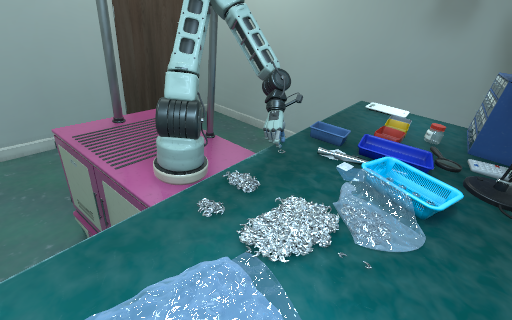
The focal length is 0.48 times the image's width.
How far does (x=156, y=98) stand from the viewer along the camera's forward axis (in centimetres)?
273.8

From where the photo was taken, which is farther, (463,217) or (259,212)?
(463,217)

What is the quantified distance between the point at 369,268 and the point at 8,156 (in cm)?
252.0

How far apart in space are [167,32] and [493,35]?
2.640 metres

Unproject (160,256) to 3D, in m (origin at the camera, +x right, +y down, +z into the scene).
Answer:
(-0.167, 0.169, 0.448)

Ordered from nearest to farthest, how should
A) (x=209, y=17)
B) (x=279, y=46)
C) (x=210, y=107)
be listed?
(x=209, y=17)
(x=210, y=107)
(x=279, y=46)

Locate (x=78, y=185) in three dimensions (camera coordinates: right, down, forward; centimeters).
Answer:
(-77.5, 11.1, 111.6)

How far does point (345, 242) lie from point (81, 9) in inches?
96.43

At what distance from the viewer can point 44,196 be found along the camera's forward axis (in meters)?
1.622

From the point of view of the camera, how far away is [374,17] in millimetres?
2042

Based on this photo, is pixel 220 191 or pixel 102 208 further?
pixel 102 208

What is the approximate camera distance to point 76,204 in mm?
1239

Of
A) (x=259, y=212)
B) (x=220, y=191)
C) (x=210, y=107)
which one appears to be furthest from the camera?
(x=210, y=107)

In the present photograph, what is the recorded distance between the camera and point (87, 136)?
107.5 centimetres

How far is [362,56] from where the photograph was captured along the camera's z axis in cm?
218.3

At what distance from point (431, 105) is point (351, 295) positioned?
2096 millimetres

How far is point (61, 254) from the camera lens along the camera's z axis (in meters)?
0.428

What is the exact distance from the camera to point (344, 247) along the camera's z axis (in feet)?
1.697

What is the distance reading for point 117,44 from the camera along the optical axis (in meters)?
2.238

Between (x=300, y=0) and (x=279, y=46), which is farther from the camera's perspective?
(x=279, y=46)

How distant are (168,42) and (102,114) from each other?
0.972 m

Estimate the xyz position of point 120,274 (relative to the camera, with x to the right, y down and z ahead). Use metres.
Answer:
(-0.217, 0.183, 0.409)

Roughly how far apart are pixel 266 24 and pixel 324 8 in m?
0.623
